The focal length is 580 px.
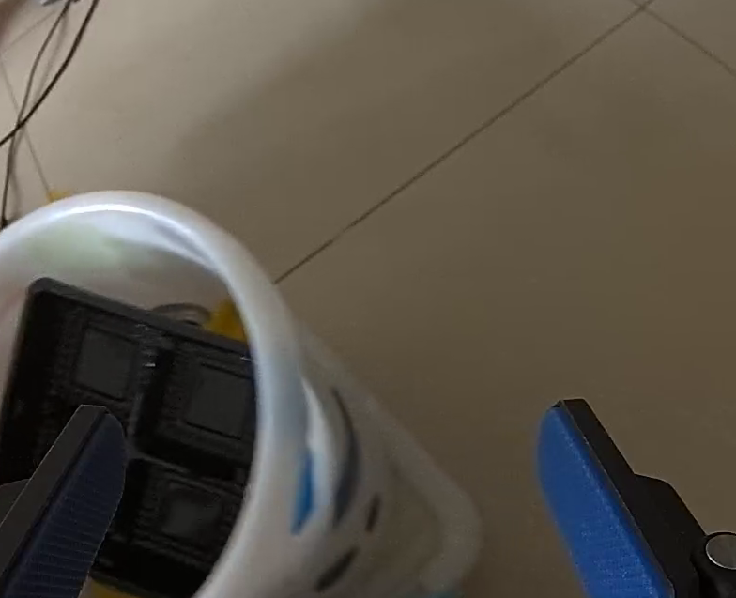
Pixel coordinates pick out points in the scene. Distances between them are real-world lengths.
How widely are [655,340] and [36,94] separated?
0.743 meters

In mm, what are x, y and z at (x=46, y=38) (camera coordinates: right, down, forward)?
(-434, -342, 781)

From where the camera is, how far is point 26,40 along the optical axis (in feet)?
2.600

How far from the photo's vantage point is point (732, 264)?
0.478 meters

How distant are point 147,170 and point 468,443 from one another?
412mm

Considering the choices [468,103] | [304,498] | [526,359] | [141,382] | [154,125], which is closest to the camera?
[304,498]

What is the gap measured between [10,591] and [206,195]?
575 mm

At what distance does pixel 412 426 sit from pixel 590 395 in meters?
0.133

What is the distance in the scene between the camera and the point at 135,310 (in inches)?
10.04

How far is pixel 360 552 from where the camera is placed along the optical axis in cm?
31.8

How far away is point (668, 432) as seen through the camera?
445 millimetres

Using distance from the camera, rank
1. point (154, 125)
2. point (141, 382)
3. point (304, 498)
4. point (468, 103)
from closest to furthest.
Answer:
point (304, 498) < point (141, 382) < point (468, 103) < point (154, 125)

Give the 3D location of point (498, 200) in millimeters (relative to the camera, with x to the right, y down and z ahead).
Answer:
(109, -80, 547)

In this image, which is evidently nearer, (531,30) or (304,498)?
(304,498)

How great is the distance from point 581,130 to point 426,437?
0.294m

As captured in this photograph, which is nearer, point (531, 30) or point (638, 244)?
point (638, 244)

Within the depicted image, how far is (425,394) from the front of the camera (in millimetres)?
498

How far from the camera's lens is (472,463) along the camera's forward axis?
47.0 cm

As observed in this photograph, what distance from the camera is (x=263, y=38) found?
26.85 inches

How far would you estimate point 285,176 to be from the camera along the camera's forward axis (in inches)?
23.71

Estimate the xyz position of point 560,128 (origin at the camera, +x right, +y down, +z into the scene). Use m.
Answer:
(0.171, -0.146, 0.559)

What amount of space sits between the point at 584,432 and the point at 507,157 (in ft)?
1.598

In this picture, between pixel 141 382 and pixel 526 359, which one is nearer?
pixel 141 382
